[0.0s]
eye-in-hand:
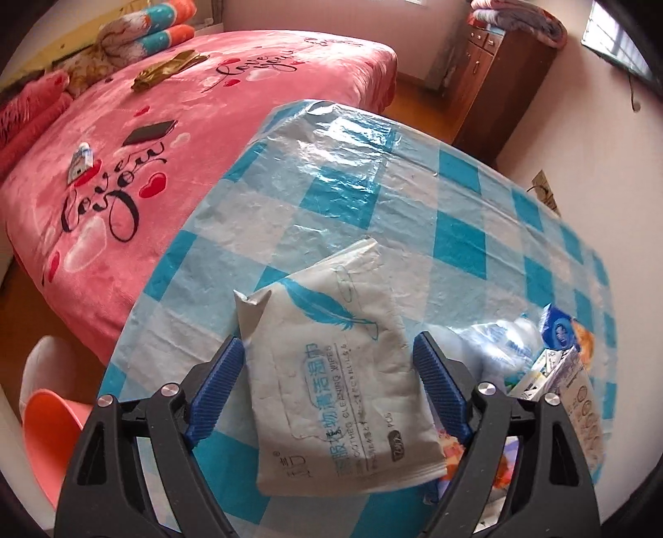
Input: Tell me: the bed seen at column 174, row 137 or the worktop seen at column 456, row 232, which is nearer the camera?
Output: the worktop
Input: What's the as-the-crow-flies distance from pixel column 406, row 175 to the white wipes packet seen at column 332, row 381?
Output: about 20 centimetres
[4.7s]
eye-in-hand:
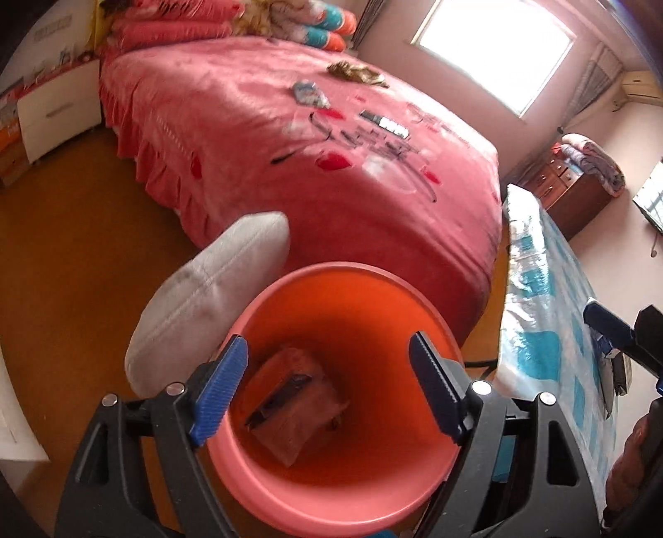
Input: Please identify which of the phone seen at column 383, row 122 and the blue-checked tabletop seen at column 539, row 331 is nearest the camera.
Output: the blue-checked tabletop
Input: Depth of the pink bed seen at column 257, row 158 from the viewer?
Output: about 36 centimetres
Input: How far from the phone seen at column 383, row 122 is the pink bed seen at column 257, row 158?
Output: about 41 centimetres
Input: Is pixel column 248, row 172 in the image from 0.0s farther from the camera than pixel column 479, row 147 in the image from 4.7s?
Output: no
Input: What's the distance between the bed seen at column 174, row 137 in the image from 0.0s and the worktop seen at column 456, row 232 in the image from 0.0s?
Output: about 52 centimetres
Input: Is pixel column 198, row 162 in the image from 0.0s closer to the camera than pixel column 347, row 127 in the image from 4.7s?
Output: yes
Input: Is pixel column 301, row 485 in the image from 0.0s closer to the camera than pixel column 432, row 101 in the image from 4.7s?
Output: yes
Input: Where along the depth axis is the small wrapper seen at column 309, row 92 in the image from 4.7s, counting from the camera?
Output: about 52 centimetres
